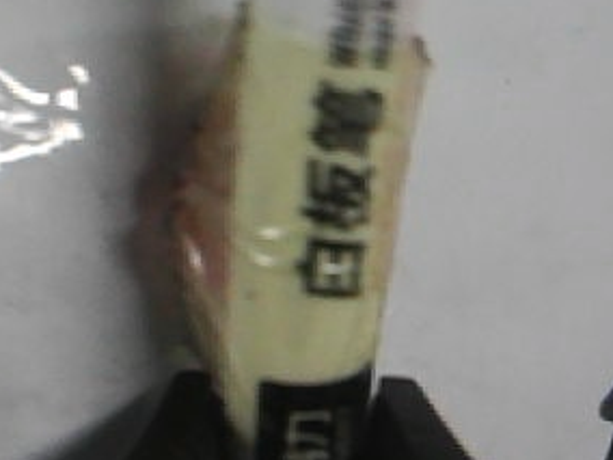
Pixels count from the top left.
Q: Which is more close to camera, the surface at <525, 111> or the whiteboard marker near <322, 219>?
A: the whiteboard marker near <322, 219>
